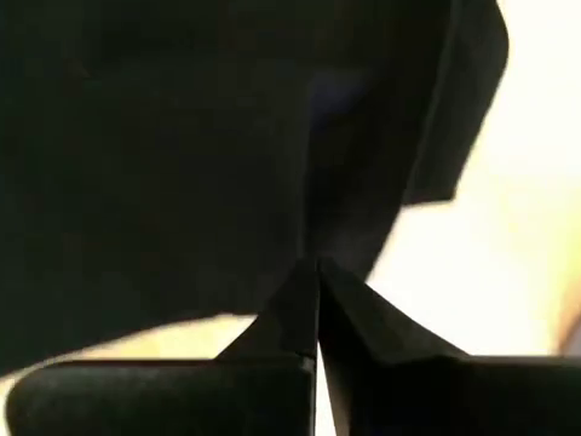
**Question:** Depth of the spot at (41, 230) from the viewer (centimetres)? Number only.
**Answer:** 12

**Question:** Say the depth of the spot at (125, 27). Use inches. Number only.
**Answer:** 4

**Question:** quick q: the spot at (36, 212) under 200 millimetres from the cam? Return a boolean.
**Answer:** true

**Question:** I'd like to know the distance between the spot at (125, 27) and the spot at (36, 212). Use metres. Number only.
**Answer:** 0.06

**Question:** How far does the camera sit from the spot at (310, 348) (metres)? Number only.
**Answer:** 0.06

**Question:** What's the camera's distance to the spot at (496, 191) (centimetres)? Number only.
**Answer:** 17

